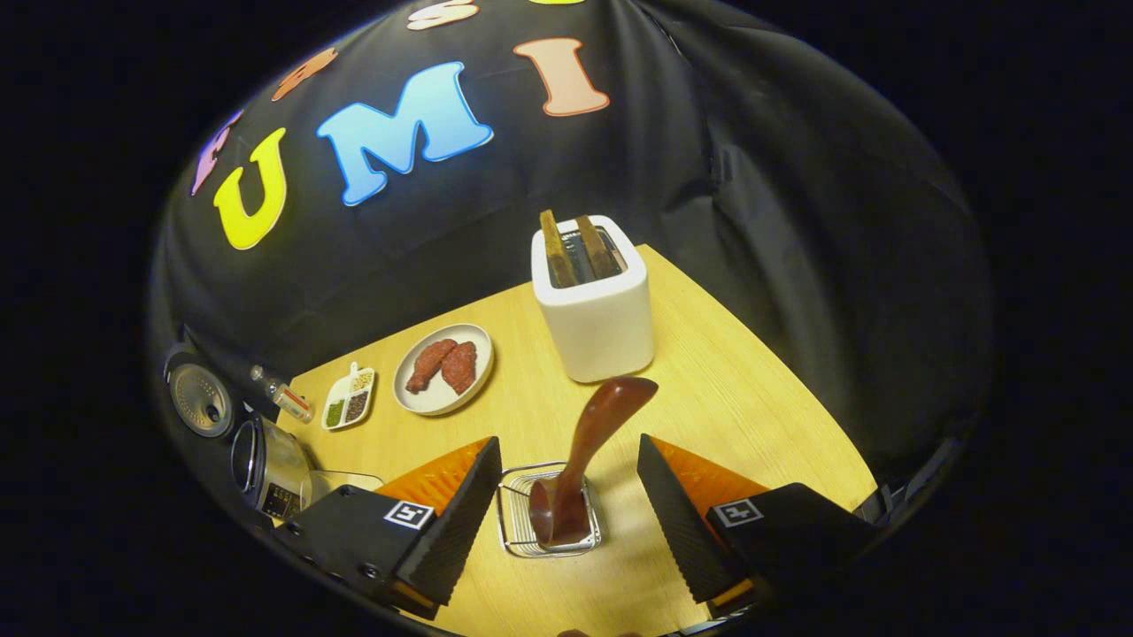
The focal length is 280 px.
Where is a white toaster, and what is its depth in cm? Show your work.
Position in the image: (593, 310)
Endpoints: (537, 301), (649, 292)
Size in pixels = √((649 - 537)² + (301 - 292)²) = 112 px
Physical size ≈ 11.2 cm
Distance = focal length · physical size / size in pixels = 280 · 11.2 / 112 = 28.0 cm
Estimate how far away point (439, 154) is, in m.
0.41
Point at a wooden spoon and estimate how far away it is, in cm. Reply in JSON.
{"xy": [580, 461], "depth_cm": 15.9}
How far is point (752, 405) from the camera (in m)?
0.28
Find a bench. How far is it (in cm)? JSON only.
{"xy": [726, 399], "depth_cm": 29.4}
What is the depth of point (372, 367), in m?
0.50
